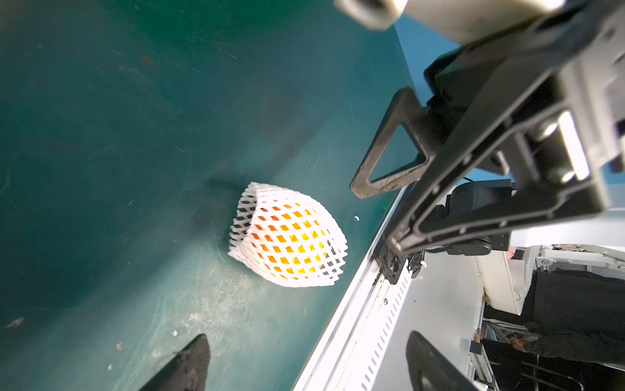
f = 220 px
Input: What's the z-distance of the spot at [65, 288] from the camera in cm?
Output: 12.7
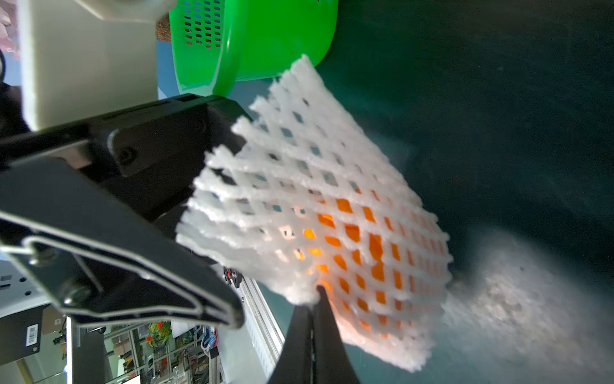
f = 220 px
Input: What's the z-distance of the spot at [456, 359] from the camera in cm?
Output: 12.6
